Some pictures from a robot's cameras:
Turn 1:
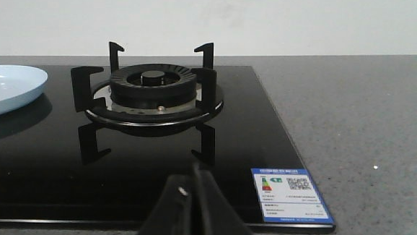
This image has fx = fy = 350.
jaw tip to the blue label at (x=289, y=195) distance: 16.8 centimetres
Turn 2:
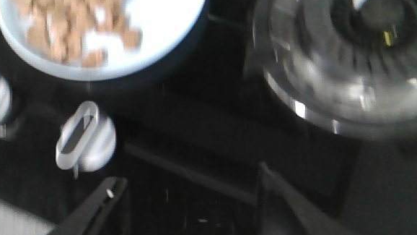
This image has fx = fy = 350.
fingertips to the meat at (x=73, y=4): 25.1 centimetres
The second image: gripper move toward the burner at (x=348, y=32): 11.9 centimetres right, 2.6 centimetres up and 17.3 centimetres forward
